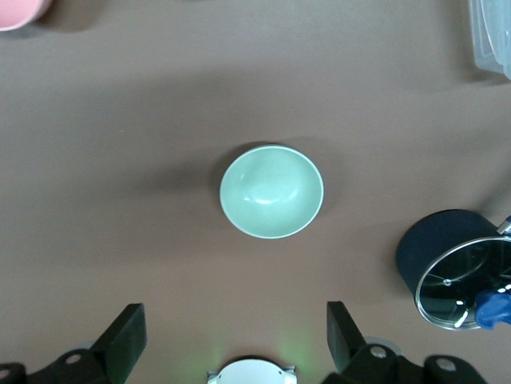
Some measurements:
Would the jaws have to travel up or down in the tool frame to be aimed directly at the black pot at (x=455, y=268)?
Down
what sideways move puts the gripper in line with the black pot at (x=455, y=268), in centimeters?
Right by 31.5 cm
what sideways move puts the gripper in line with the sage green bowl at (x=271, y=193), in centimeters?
Right by 3.5 cm
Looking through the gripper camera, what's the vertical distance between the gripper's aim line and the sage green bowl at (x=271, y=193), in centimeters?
Up by 2.6 cm
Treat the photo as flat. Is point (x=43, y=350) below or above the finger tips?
Below
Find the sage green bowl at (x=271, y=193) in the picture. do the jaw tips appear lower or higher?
Lower
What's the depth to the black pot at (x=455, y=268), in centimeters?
46.6 cm
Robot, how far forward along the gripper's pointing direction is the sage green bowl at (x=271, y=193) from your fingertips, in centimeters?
29.4 cm
